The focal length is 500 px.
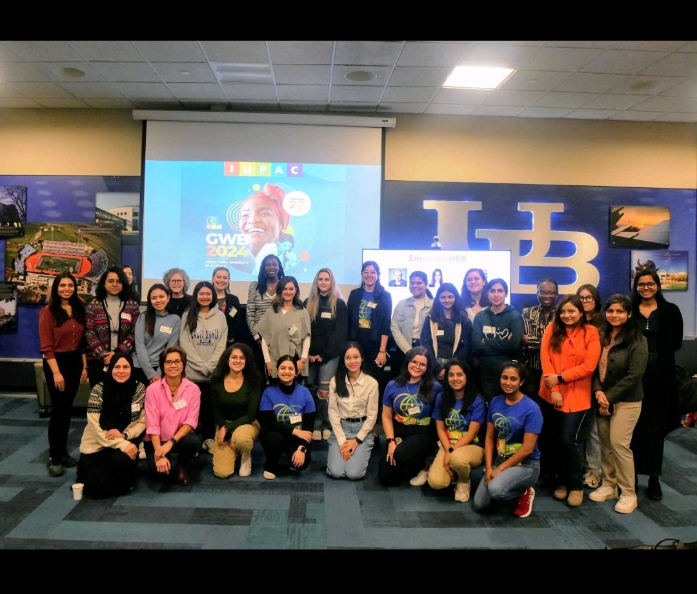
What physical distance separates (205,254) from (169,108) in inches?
63.0

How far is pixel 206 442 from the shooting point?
142 inches

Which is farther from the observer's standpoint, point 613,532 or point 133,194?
point 133,194

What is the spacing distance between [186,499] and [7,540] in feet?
2.85

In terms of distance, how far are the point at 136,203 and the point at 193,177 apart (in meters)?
0.71

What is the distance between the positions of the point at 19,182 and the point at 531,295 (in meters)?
5.76

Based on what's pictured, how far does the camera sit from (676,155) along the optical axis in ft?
18.4

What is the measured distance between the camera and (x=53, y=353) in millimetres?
3242

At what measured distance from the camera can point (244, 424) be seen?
3318 mm

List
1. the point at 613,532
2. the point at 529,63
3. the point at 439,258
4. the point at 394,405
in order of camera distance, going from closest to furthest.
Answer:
1. the point at 613,532
2. the point at 394,405
3. the point at 529,63
4. the point at 439,258

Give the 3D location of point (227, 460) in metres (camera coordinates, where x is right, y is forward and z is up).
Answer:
(-0.79, 3.23, -1.06)

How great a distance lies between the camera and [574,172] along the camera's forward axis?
217 inches

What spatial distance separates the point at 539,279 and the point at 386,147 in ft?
7.30

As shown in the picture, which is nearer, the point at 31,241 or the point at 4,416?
the point at 4,416

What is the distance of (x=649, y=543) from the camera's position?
2570 millimetres

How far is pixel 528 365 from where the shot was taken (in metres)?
3.72

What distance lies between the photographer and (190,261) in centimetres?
526

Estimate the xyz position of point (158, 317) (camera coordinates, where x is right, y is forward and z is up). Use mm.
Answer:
(-1342, 3498, -144)

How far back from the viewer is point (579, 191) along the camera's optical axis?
18.1 feet

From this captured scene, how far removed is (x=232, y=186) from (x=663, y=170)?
4814mm

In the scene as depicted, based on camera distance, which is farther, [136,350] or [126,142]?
[126,142]

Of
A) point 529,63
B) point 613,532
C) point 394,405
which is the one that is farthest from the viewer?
point 529,63

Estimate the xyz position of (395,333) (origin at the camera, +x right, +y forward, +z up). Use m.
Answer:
(0.38, 4.06, -0.30)
